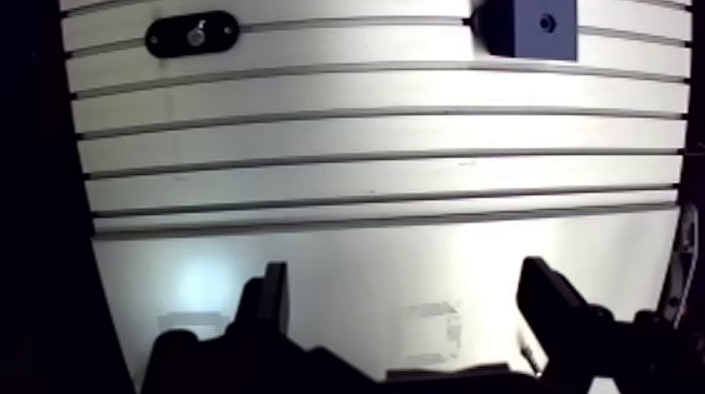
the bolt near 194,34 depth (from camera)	42.8 centimetres
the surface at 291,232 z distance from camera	54.3 centimetres
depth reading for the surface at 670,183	57.0 centimetres
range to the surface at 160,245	53.6 centimetres
